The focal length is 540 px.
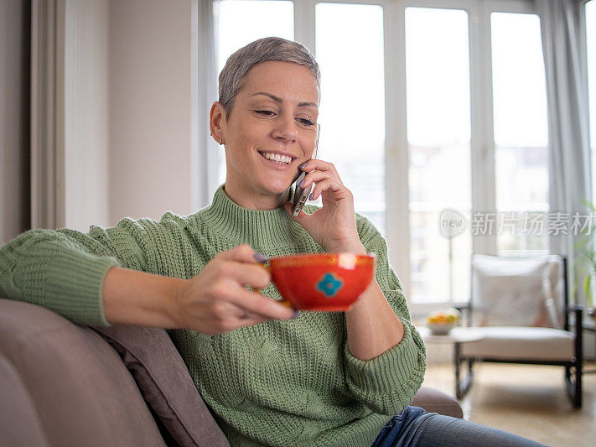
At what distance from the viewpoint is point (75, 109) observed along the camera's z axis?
2765mm

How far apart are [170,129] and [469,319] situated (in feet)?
8.87

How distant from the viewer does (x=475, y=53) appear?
16.8 feet

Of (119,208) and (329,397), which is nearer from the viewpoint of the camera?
(329,397)

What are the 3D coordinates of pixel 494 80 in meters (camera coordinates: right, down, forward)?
(1.85, -1.34, 5.14)

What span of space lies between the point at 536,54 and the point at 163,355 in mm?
5192

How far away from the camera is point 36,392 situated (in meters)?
0.70

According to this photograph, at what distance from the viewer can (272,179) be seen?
129cm

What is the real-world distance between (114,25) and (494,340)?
3.44 m

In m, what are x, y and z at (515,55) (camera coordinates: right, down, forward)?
(2.06, -1.59, 5.17)

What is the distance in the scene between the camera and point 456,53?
5.14 meters

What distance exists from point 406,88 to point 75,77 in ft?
10.5

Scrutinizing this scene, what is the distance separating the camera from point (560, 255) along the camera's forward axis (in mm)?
4781

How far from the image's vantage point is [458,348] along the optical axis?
3.71 meters

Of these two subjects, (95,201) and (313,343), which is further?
(95,201)

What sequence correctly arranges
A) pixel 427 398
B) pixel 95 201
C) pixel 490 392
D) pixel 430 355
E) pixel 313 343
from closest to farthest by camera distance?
pixel 313 343, pixel 427 398, pixel 95 201, pixel 490 392, pixel 430 355

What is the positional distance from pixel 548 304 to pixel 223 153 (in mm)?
2896

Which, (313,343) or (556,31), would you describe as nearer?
(313,343)

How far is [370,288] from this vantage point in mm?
1118

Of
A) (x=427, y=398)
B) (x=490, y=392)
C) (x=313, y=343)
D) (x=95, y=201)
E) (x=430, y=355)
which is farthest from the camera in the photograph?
(x=430, y=355)

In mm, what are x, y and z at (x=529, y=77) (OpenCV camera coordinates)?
(2184, -1377, 5166)

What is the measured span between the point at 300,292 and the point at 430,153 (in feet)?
15.2

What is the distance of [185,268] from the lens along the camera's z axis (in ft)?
4.03
